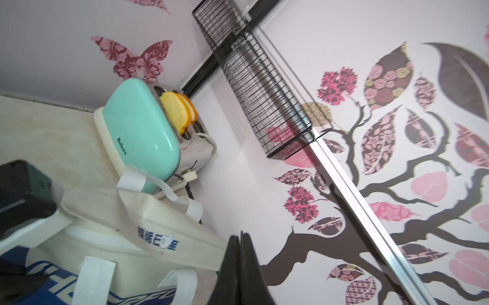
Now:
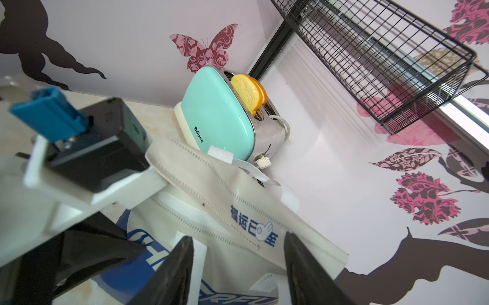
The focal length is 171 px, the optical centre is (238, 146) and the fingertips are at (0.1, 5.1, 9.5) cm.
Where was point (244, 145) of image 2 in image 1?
[170, 161]
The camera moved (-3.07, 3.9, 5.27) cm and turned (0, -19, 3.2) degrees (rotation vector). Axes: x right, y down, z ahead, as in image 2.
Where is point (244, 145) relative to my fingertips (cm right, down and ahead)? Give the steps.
In image 1: (170, 161)
Lens distortion: small
Corrected for the turn = (170, 161) rotated by (0, 19, -3.2) degrees = (231, 162)
Disparity in y = 162 − 145 = 17 px
Pixels from centre = 162 − 146 = 16 px
Depth = (focal length × move down − pixels from centre × move ahead) / disparity = (171 × 3.9 − 16 × 5.27) / 17 = (666.9 − 84.32) / 17 = 582.58 / 17 = 34.3 cm
Right of the camera = (x − centre x) × depth / focal length = (244 − 238) × 34.3 / 171 = 1.2 cm
Down from the camera = (y − centre y) × depth / focal length = (145 − 146) × 34.3 / 171 = -0.2 cm
From the fingertips = (right, down, depth) − fingertips = (1.2, -0.2, 34.3) − (0.1, 5.1, 9.5) = (1.1, -5.3, 24.8) cm
Would the fingertips close on that exact spot? no
